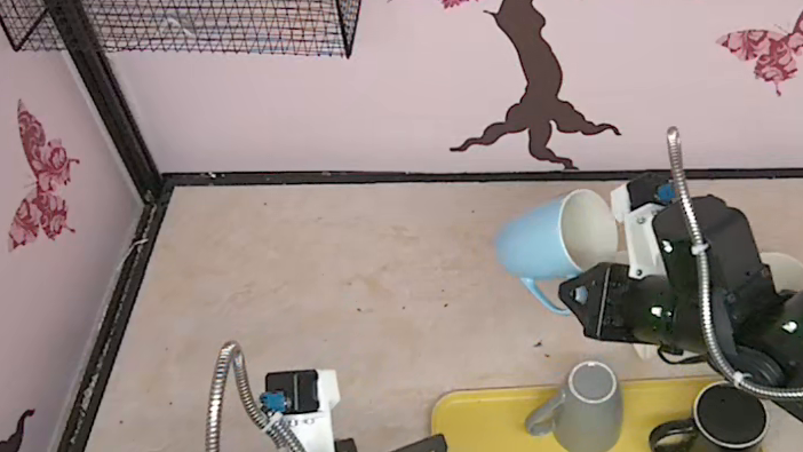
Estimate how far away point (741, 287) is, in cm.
59.8
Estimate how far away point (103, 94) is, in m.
1.105
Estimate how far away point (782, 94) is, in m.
1.197
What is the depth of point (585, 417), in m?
0.925
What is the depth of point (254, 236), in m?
1.157
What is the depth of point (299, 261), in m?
1.145
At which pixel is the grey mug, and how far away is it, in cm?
(583, 417), 92.5 cm
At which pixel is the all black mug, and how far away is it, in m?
(721, 442), 0.857 m
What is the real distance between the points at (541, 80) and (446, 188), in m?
0.209
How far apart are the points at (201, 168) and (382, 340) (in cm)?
44.3
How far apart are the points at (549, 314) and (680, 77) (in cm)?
39.0
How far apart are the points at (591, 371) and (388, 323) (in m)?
0.315
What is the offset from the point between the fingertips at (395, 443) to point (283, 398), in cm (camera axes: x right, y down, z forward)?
-6.4, -5.7, -11.1
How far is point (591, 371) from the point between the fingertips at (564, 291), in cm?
14.7
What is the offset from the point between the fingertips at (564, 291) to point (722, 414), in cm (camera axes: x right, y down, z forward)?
17.2, 13.4, 8.2
